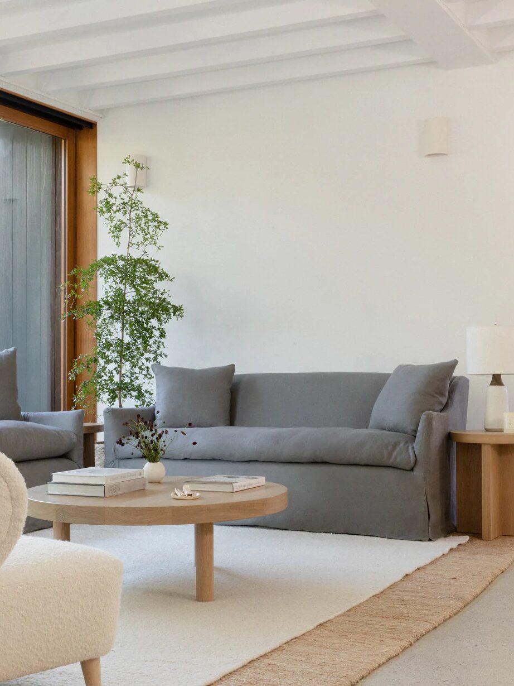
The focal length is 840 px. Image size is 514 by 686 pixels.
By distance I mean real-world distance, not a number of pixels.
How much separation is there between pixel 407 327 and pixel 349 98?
1656mm

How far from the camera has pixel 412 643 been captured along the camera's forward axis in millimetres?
2582

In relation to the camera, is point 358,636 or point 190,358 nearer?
point 358,636

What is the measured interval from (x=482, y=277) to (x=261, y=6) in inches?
84.9

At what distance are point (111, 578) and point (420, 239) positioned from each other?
4000 mm

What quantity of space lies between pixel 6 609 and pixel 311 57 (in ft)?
15.8

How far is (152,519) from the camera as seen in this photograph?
2.98 m

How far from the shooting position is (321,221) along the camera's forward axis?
19.3 feet

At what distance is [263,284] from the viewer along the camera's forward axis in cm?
607

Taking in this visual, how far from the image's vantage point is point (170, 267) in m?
6.40

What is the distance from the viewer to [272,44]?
5508 millimetres

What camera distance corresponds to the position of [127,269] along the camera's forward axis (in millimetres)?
5828

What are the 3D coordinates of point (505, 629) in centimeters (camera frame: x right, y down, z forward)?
(82, 94, 275)

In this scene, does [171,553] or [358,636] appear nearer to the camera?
[358,636]

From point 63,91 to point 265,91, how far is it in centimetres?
155

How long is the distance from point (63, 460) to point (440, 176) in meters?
2.99

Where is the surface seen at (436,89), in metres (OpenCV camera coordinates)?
(1.18, -1.67, 5.52)

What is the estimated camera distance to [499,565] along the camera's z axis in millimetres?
3672

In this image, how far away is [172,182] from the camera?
6.44 metres

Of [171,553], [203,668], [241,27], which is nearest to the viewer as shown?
[203,668]

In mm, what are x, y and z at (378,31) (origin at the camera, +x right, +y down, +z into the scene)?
(746, -1906, 5121)

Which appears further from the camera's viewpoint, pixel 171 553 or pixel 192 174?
pixel 192 174

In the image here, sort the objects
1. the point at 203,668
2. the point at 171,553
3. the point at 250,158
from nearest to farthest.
1. the point at 203,668
2. the point at 171,553
3. the point at 250,158
